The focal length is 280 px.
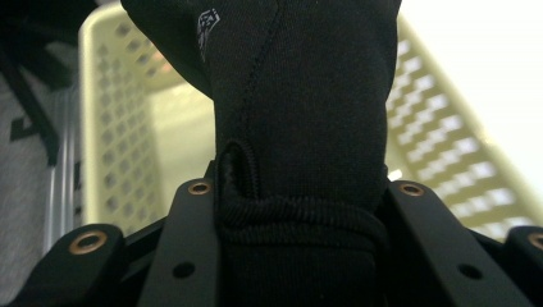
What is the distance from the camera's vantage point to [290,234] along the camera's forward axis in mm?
63

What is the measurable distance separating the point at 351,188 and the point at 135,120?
0.194 m

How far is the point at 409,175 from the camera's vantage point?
21.1 cm

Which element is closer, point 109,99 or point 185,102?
point 109,99

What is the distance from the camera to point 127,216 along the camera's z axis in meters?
0.167

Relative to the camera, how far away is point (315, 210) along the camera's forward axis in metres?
0.065

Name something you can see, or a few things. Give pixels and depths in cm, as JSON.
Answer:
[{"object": "black glove", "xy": [301, 115], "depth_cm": 7.1}, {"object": "basket", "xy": [117, 134], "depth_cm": 18.3}]

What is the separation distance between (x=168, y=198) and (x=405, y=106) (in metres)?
0.190

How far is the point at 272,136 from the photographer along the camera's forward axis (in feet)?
0.234

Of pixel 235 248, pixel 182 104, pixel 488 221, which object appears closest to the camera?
pixel 235 248

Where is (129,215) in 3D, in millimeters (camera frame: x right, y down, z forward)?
(-86, 38, 169)

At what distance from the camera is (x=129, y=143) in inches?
7.76

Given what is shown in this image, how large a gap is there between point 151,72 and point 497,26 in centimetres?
33.5

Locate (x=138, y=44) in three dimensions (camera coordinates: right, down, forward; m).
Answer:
(-0.102, -0.084, 0.213)

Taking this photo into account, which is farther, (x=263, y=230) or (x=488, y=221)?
(x=488, y=221)

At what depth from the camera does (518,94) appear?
241mm

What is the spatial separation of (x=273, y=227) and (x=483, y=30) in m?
0.327

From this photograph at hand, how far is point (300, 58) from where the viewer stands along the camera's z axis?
7.3 cm
